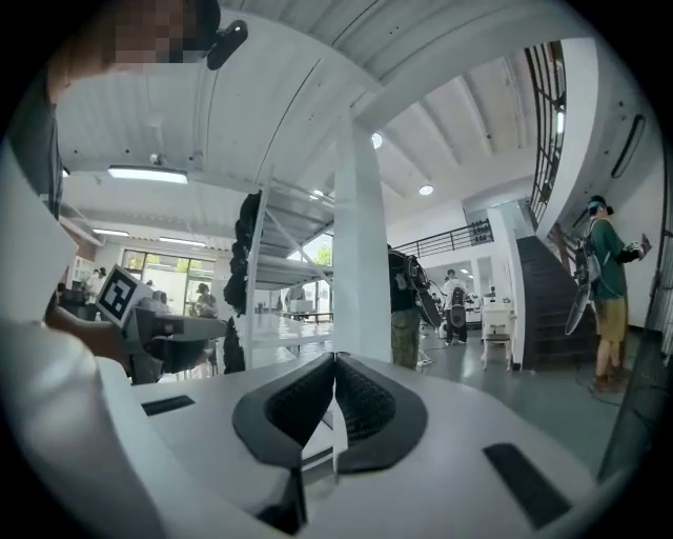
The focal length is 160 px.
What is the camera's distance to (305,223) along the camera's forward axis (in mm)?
1255

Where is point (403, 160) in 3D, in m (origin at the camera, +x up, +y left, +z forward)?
(3.621, -2.113, 4.376)

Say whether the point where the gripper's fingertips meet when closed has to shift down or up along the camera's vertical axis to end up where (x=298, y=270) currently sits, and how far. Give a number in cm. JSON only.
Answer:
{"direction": "up", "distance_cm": 6.0}

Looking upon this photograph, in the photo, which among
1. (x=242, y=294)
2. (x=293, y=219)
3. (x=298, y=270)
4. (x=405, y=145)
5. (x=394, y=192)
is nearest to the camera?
(x=242, y=294)

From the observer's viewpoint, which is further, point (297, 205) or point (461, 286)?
point (461, 286)

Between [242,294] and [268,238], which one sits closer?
[242,294]

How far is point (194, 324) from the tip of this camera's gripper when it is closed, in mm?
202

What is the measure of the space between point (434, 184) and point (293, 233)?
659.5 cm

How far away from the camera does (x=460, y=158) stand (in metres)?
4.009

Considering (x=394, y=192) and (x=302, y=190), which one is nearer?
(x=302, y=190)

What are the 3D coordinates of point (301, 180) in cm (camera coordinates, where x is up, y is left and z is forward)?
(109.7, 45.2, 174.5)

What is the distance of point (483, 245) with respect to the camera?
14.099 feet

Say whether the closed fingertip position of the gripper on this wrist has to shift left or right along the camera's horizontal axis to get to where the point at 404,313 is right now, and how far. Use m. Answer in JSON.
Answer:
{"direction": "right", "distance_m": 0.716}

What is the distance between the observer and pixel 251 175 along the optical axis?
5.697ft

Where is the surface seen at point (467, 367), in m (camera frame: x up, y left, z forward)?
(-1.284, -1.708, 1.565)

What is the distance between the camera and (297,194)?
91.0 cm

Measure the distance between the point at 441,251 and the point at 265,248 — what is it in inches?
236.06

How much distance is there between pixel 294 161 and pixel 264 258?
4.966 ft

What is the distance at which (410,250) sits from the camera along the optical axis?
616.5 centimetres

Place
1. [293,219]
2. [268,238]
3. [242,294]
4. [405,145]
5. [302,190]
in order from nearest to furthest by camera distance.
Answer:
[242,294]
[302,190]
[293,219]
[268,238]
[405,145]

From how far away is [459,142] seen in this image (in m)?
3.455

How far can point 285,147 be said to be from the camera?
1426 millimetres

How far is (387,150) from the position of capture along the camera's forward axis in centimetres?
401.5

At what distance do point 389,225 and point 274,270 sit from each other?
6.929 m

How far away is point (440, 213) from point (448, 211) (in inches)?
13.48

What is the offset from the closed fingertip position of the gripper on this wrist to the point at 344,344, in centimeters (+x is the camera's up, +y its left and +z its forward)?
(-32.1, -3.6, 65.9)

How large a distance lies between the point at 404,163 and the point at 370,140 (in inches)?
184.81
